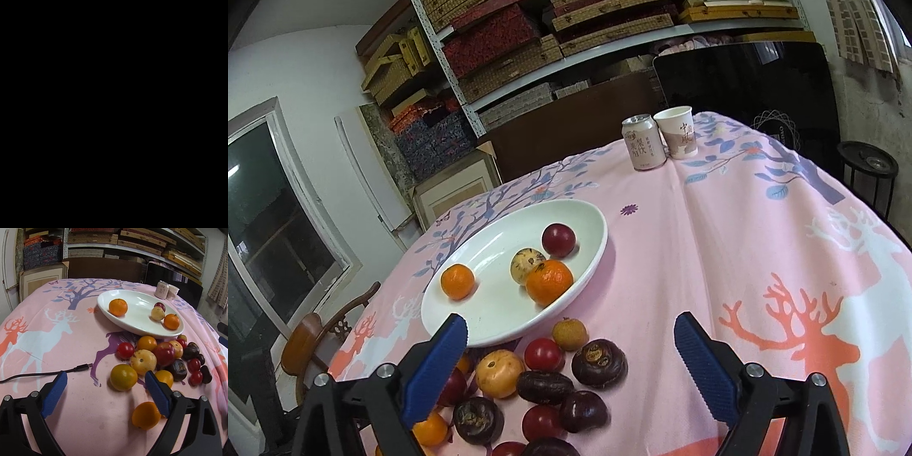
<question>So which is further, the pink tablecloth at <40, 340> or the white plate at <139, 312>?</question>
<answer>The white plate.</answer>
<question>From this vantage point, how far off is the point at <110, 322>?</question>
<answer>26.1 centimeters.</answer>
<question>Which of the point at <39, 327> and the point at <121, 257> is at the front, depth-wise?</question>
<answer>The point at <39, 327>.</answer>
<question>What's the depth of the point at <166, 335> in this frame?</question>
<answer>19.6 centimeters.</answer>
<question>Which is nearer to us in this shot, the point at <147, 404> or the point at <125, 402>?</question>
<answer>The point at <147, 404>.</answer>
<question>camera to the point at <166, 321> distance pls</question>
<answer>26.0 centimeters.</answer>
